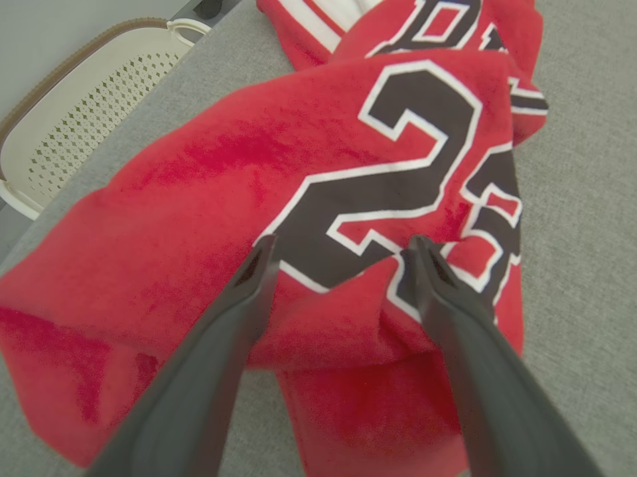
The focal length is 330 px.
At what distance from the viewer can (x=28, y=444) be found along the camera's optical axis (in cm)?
12.3

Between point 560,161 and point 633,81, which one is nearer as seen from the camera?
point 560,161

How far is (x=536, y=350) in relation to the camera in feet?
0.452

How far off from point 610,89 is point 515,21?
4.34 inches

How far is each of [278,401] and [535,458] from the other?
97 millimetres

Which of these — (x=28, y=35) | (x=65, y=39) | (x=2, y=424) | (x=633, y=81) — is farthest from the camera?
(x=65, y=39)

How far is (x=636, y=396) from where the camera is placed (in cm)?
13.3

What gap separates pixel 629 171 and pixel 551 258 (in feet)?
0.283

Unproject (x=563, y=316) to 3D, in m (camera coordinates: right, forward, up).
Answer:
(0.113, 0.144, -0.036)

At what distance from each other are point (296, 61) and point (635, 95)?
232 mm

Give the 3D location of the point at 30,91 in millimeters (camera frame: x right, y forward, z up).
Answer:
(-352, 384, 180)

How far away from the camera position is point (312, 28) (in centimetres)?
16.7

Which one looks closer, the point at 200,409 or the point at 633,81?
the point at 200,409

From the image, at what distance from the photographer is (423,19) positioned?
14.4cm

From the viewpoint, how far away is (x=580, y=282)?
0.491ft

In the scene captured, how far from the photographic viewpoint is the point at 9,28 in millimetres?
331

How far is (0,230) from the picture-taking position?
439mm

